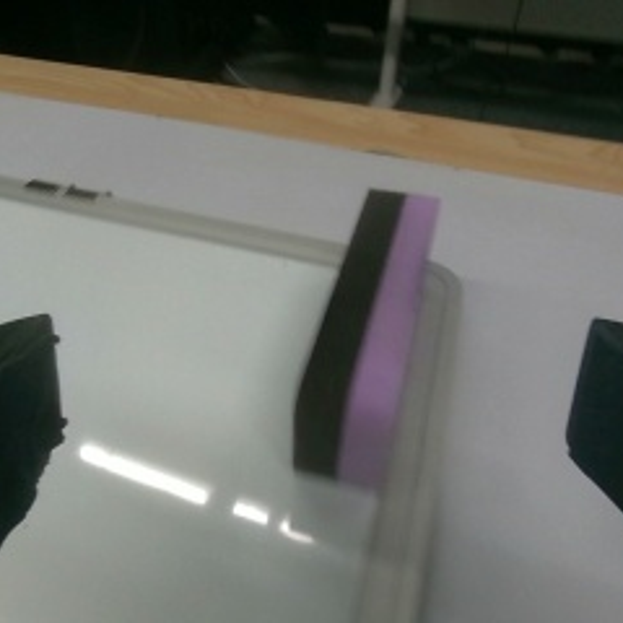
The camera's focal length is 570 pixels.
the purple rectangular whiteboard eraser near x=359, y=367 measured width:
0.028m.
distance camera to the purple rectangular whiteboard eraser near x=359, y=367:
0.161m.
